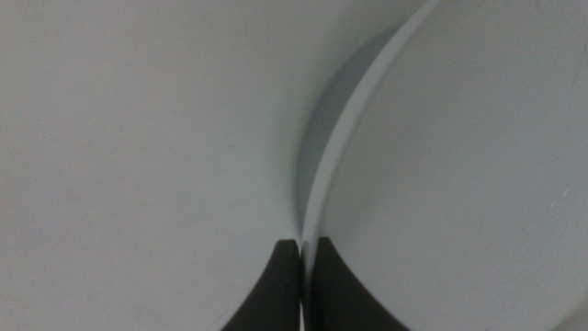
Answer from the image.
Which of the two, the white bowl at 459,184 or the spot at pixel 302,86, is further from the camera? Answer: the spot at pixel 302,86
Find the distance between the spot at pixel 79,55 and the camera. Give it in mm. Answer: 198mm
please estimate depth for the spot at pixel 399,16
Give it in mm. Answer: 231mm
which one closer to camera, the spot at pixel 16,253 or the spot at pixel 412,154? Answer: the spot at pixel 412,154
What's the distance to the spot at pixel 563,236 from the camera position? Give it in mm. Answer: 176mm
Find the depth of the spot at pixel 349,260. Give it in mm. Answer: 153mm
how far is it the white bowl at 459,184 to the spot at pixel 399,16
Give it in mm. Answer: 119mm
